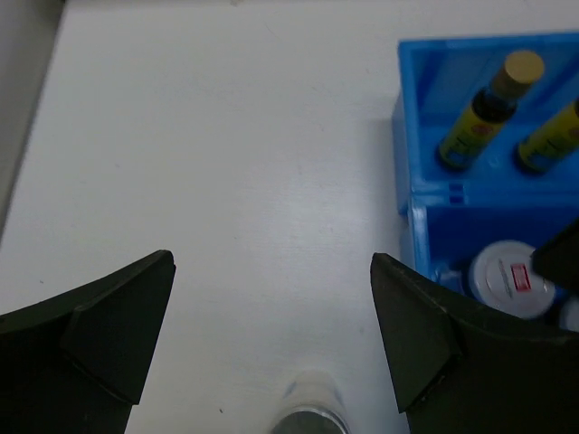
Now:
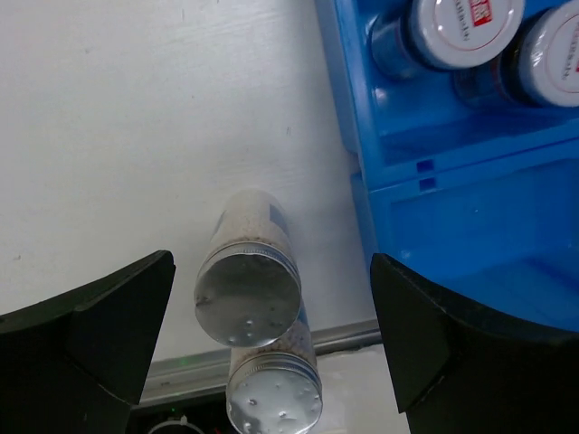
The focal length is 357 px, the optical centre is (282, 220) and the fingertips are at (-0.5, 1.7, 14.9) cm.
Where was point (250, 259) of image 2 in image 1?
[314, 416]
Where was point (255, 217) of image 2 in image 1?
[321, 390]
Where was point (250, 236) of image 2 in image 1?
[315, 401]
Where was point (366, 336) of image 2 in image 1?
out of view
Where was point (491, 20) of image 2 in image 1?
[530, 290]
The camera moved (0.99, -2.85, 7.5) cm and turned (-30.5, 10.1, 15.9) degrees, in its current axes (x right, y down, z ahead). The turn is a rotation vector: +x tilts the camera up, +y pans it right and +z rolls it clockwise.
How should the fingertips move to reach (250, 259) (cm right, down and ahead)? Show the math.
In image 1: (314, 416)
Lens distortion: small
With the camera's turn undone = (314, 416) rotated by (30.5, -10.1, -15.9) degrees = (271, 205)
Parallax in y = 205 − 259 = -54 px
Pixels from centre = 205 − 220 = -15 px
Depth = (focal length × move down − pixels from centre × move ahead) / parallax = (357 × (-2.85) − (-15) × 7.5) / (-54) = (-1017.45 − (-112.5)) / (-54) = -904.95 / (-54) = 16.8 cm
Right of the camera = (x − centre x) × depth / focal length = (250 − 282) × 16.8 / 357 = -1.5 cm
Down from the camera = (y − centre y) × depth / focal length = (259 − 220) × 16.8 / 357 = 1.8 cm
From the fingertips = (right, down, depth) − fingertips = (-1.5, 1.8, 16.8) − (-0.5, 1.7, 14.9) = (-1.0, 0.1, 1.9) cm
Between the fingers? maybe
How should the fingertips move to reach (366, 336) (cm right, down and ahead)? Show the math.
In image 1: out of view, so can't triangulate
Depth ≈ 37.1 cm
Right of the camera ≈ 8.8 cm
Down from the camera ≈ 12.2 cm
From the fingertips = (right, down, depth) − fingertips = (8.8, 12.2, 37.1) − (-0.5, 1.7, 14.9) = (9.3, 10.5, 22.2) cm
Between the fingers? no
